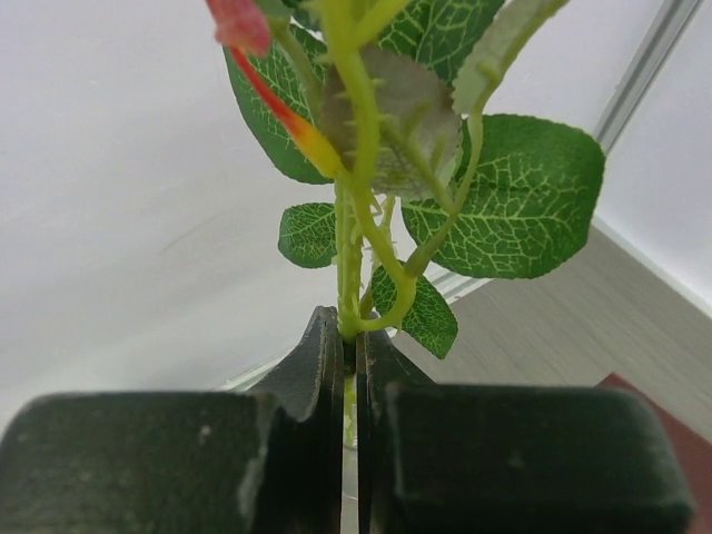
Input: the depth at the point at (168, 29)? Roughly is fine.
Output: 25 centimetres
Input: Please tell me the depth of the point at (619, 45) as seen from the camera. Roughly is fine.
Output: 50 centimetres
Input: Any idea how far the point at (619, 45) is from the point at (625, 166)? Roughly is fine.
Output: 20 centimetres
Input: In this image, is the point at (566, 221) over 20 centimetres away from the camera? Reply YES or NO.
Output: NO
